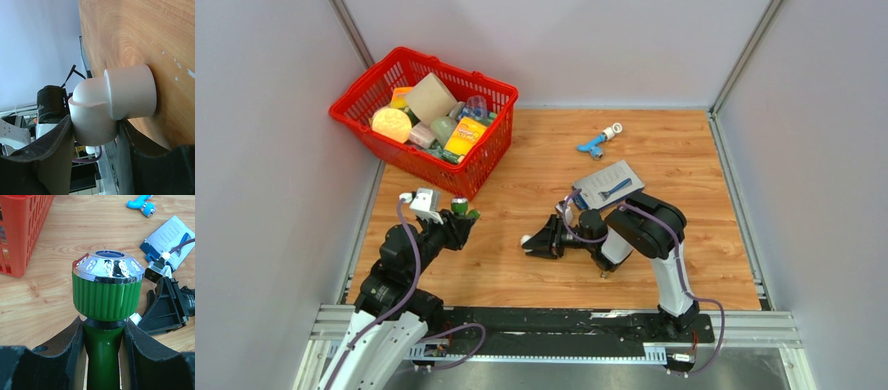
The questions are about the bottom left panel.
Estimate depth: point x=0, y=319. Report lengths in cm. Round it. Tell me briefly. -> Relative to the camera, point x=0, y=319 sits at a depth of 31cm.
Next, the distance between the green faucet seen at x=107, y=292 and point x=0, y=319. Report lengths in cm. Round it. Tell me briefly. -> The vector from the green faucet seen at x=107, y=292 to point x=0, y=319 has a length of 29cm.
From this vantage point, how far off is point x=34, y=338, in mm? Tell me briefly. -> The camera is separated from point x=34, y=338 by 314mm.
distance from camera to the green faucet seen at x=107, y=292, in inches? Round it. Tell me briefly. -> The distance from the camera to the green faucet seen at x=107, y=292 is 3in.
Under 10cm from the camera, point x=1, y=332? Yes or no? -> no
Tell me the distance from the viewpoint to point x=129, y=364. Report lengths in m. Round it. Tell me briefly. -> Point x=129, y=364 has a depth from the camera of 0.08m.
